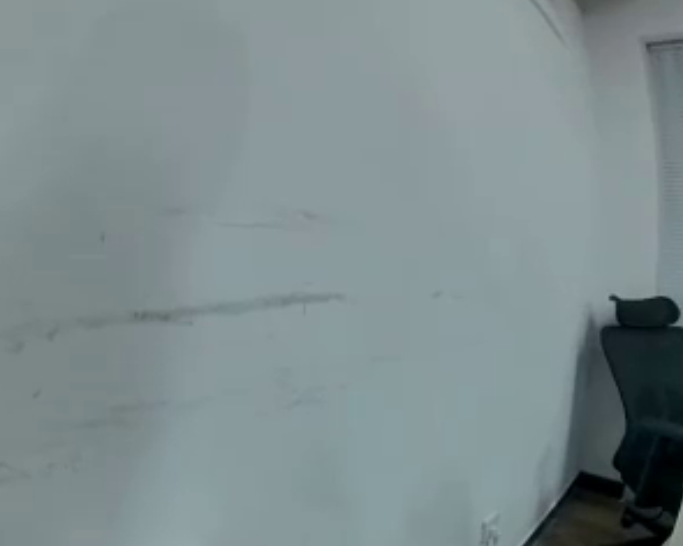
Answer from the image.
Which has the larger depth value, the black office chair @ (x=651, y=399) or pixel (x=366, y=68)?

The black office chair @ (x=651, y=399).

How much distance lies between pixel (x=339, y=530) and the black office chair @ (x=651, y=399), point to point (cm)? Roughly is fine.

~129cm.

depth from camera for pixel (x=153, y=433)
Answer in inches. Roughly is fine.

~13in.

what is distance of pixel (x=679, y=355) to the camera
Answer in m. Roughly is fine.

~1.01m.

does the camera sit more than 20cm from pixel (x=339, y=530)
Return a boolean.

True

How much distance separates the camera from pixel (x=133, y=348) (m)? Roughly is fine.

~0.34m.

